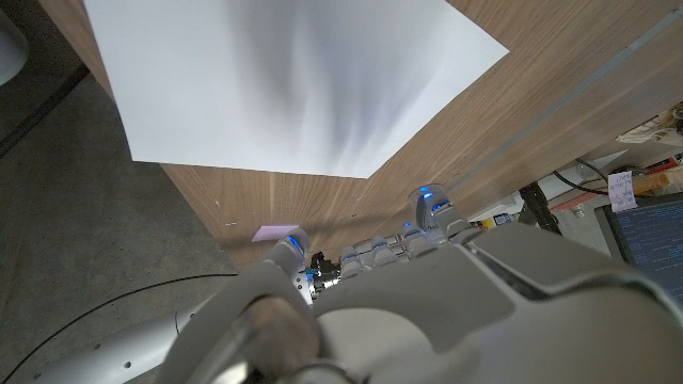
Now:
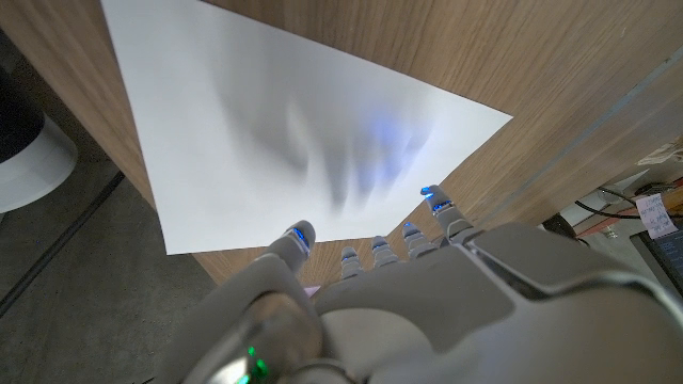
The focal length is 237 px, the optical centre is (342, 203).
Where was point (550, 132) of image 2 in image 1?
[543, 81]
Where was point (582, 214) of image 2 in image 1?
[559, 189]
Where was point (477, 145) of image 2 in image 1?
[468, 82]
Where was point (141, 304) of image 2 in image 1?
[118, 233]
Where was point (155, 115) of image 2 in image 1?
out of view
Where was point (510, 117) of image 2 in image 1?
[507, 52]
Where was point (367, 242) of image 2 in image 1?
[348, 184]
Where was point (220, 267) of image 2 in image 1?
[194, 186]
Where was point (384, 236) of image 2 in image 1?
[367, 178]
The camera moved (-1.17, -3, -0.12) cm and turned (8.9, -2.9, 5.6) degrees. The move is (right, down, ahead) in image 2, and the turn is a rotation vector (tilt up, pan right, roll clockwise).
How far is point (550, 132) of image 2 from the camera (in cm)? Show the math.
Match in image 1: (543, 81)
Lens distortion: small, but non-square pixels can throw off triangulation
Depth by eye: about 26.4 cm
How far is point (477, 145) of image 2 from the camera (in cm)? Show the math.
Match in image 1: (468, 82)
Lens distortion: small, but non-square pixels can throw off triangulation
Depth by eye: about 24.2 cm
